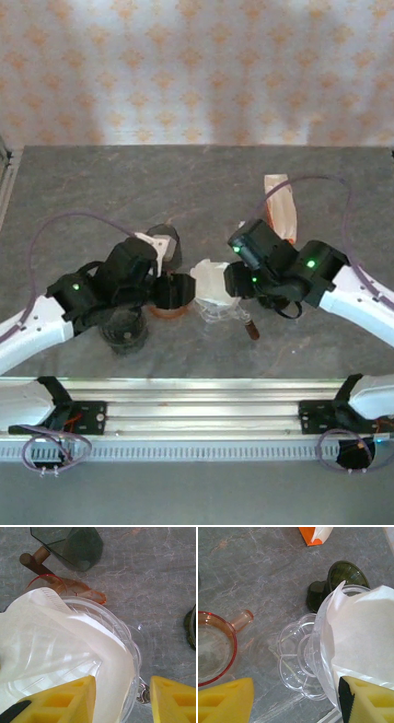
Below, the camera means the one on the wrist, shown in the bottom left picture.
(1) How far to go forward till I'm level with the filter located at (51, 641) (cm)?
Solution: 3.9 cm.
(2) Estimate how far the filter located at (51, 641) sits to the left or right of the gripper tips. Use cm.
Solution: My estimate is 5.7 cm left.
